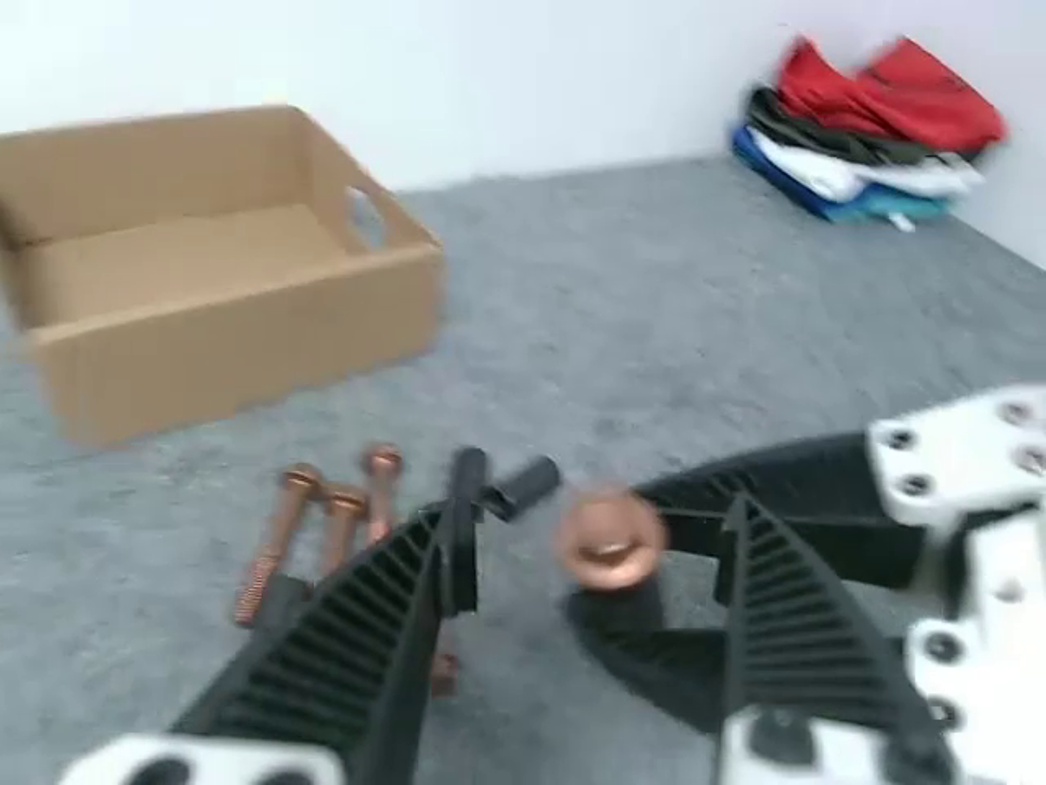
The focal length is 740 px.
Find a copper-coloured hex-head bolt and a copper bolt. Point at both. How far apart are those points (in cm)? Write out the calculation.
Copper-coloured hex-head bolt: pixel (612, 540), depth ≈ 13.7 cm
Copper bolt: pixel (303, 481), depth ≈ 32.3 cm
Gap in the image plane ≈ 11.3 cm
Depth gap = 32.3 − 13.7 = 18.6 cm
Total distance = √(gap in the image plane² + depth gap²) = √(11.3² + 18.6²) = 21.8 cm
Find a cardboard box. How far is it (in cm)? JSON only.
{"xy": [193, 277], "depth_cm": 43.6}
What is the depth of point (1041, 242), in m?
0.616
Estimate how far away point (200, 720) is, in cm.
7.4
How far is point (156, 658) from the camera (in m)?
0.270
